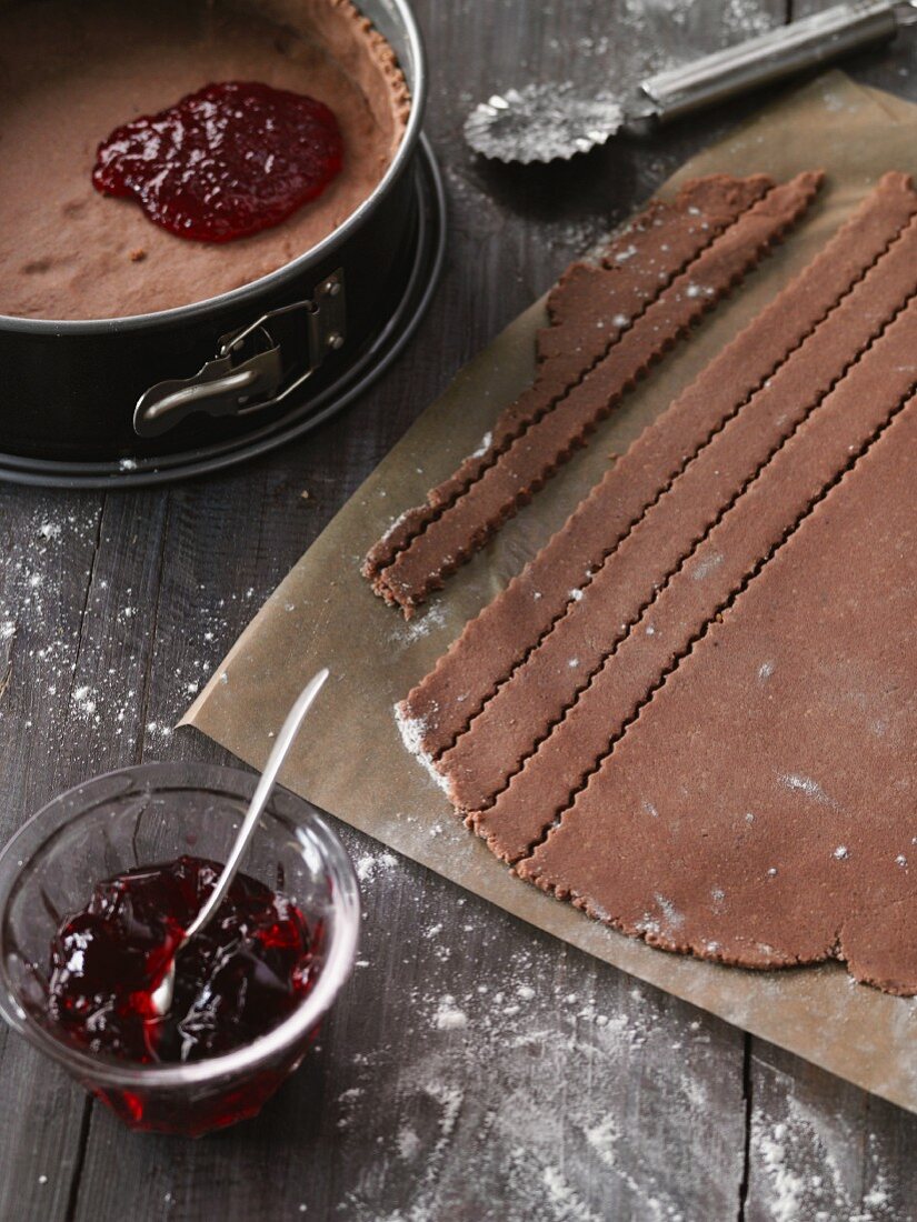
(1) What depth would a depth sensor at the camera report for the metal spoon located at (x=243, y=834)?
(A) 59.4 centimetres
(B) 128.0 centimetres
(C) 27.5 centimetres
Solution: (A)
